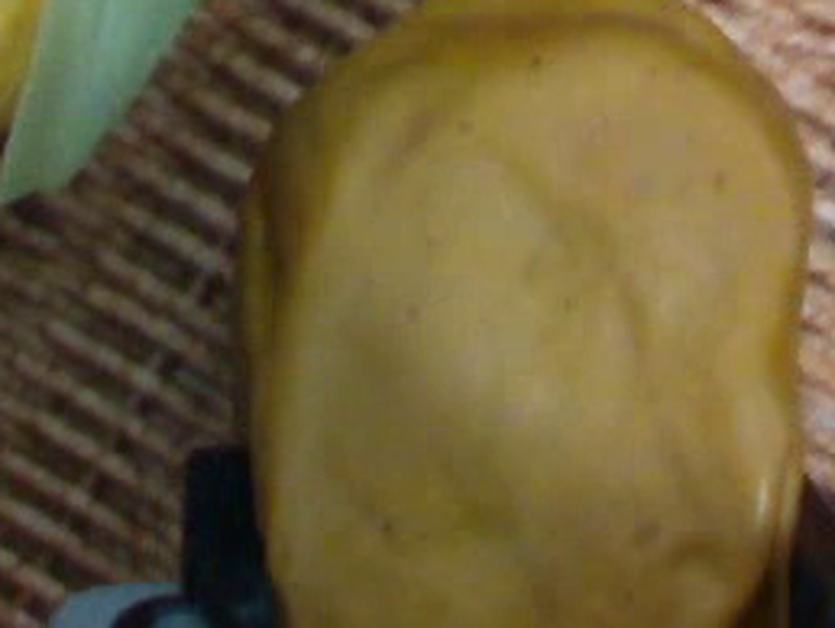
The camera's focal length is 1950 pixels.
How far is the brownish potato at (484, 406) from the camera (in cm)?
16.9
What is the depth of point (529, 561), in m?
0.169
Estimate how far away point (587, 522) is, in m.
0.168
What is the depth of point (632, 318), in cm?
16.9
